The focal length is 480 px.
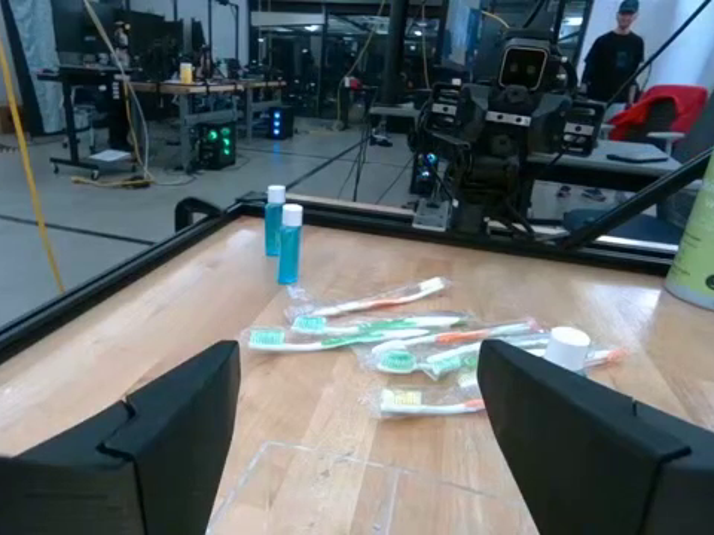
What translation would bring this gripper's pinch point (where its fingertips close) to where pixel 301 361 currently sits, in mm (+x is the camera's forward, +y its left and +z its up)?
(310, 50, -63)

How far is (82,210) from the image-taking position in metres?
3.515

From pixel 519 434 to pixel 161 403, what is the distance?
6.4 cm

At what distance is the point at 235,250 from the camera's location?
25.60 inches

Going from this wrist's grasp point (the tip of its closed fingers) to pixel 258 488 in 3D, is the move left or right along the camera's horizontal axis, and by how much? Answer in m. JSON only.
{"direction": "left", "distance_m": 0.061}

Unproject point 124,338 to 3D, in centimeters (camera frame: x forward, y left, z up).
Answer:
(42.2, 21.4, -6.5)

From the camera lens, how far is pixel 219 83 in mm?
5054

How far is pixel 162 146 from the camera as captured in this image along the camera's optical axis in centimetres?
520.3

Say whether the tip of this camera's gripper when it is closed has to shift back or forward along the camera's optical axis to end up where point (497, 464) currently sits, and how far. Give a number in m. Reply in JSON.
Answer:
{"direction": "forward", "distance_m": 0.223}

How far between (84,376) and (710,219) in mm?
684

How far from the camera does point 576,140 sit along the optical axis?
55.7cm

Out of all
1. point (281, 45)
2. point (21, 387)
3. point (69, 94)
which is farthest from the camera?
point (281, 45)

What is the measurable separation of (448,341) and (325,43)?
5984 millimetres

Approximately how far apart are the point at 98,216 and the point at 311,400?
364.1 centimetres

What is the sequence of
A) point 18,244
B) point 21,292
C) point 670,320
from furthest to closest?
1. point 18,244
2. point 21,292
3. point 670,320

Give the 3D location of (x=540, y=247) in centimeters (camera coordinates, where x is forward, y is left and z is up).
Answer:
(73.0, -26.6, 2.9)

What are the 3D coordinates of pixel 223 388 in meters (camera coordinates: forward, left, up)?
(0.090, 0.026, -0.023)

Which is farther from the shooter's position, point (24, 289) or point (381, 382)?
point (24, 289)

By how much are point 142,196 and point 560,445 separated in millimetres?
4379

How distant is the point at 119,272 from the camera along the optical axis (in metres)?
0.512

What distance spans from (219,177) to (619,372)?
15.484 feet

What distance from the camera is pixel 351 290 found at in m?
0.567

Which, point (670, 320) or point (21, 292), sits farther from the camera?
point (21, 292)

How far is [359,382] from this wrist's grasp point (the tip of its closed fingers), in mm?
301

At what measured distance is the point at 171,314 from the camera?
18.56 inches

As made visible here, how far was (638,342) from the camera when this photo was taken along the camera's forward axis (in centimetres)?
51.4

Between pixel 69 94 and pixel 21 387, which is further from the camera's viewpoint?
pixel 69 94
